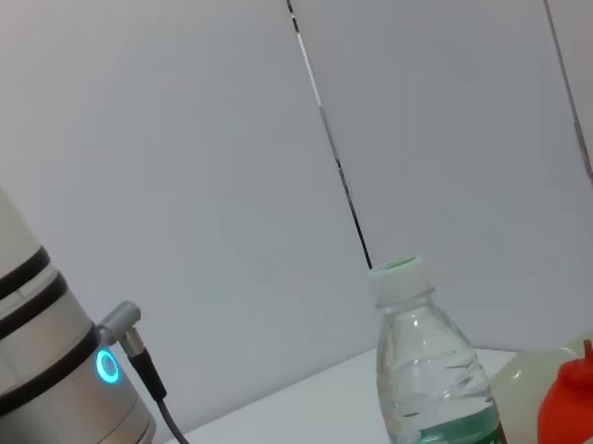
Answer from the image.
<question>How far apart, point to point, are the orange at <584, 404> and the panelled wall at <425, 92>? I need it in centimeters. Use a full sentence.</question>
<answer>The vector from the orange at <584, 404> to the panelled wall at <425, 92> has a length of 40.8 cm.</answer>
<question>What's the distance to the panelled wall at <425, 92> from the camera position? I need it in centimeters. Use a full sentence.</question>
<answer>The distance from the camera to the panelled wall at <425, 92> is 81.7 cm.</answer>
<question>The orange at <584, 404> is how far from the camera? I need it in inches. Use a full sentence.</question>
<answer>The orange at <584, 404> has a depth from the camera of 19.3 in.</answer>
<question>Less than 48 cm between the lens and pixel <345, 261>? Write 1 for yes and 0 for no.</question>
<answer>0</answer>
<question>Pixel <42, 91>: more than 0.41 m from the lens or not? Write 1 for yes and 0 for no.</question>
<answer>1</answer>
